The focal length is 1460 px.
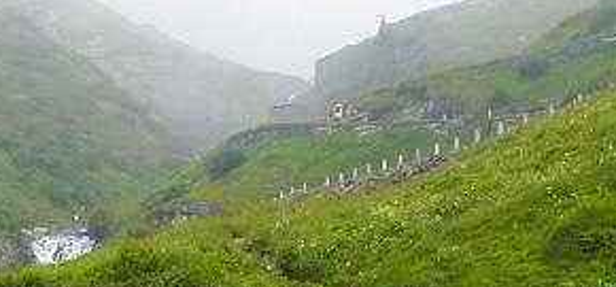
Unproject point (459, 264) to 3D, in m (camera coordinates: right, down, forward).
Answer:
(5.04, 4.04, 49.10)

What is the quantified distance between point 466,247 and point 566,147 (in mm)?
11772

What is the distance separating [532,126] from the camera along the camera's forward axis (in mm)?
73802

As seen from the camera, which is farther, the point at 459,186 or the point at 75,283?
the point at 459,186

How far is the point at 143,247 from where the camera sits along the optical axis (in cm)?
4468

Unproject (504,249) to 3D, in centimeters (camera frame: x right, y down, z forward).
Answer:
(649, 353, 4899)

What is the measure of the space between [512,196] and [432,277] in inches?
277

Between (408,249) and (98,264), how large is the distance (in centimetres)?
1270

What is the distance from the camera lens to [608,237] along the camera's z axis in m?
46.3

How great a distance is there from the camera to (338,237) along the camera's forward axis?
186 ft

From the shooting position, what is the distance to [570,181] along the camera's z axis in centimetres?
5316

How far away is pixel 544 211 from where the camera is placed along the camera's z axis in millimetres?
51237

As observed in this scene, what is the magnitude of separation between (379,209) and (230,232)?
690 centimetres

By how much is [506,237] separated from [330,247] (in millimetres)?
7900

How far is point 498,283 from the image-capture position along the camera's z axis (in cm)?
4615

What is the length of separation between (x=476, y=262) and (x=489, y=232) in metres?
2.91

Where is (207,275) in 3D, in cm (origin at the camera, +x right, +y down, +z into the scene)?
(-298, 389, 4301)

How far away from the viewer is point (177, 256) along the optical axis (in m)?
44.4

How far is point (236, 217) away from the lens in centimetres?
6099
